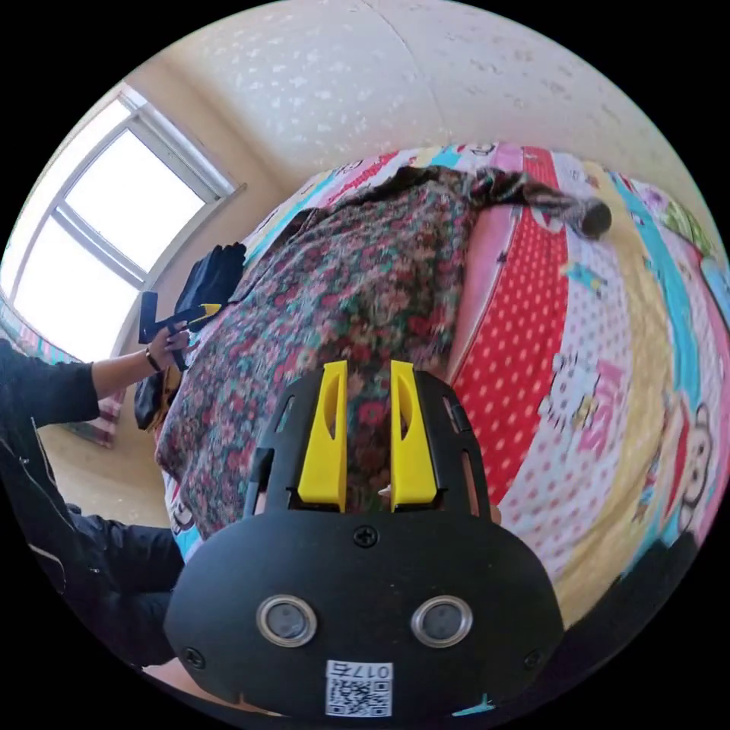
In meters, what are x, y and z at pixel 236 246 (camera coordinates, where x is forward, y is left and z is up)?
(0.592, 0.458, 0.440)

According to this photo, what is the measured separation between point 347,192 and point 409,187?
0.238 meters

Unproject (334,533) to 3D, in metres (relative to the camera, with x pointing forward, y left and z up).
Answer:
(0.044, 0.008, -0.041)

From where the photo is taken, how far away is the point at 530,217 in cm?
21.1

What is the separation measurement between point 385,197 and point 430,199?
131mm

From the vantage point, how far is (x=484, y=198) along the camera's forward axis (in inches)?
10.33

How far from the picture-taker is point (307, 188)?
30.63 inches

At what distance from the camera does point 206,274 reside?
509 millimetres

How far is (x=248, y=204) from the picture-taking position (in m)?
0.941

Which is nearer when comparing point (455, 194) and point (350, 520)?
point (350, 520)

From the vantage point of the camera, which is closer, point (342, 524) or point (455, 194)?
point (342, 524)

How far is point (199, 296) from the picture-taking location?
0.491 metres

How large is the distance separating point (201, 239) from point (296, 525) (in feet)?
4.869

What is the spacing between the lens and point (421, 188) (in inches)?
13.37

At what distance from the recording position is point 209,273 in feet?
1.690

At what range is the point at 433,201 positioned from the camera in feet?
0.990

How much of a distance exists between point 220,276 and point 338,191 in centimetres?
47.4

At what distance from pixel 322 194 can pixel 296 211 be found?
11.9 cm

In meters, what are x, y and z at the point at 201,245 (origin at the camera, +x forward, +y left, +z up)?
(0.883, 0.959, 0.730)
